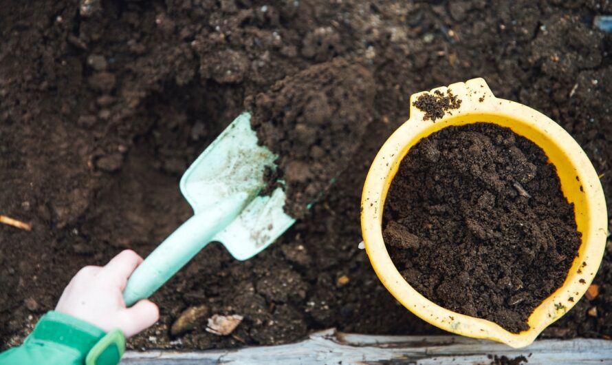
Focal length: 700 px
[request] Ignore everything else; how wide is the trowel handle near (179,249)?
[reply] 2.1 cm.
[request] How wide does the hand have to open to take the mint green trowel near (219,208)?
Options: 14.9 cm | 7.7 cm
[reply] 7.7 cm
[request] Of the small stone near (189,319) and the trowel handle near (179,249), name the bigger one.
Options: the small stone | the trowel handle
[reply] the trowel handle
[request] Would a ruler show the yellow plastic bucket near (571,188) as wider than 20 cm?
Options: No | Yes
[reply] No
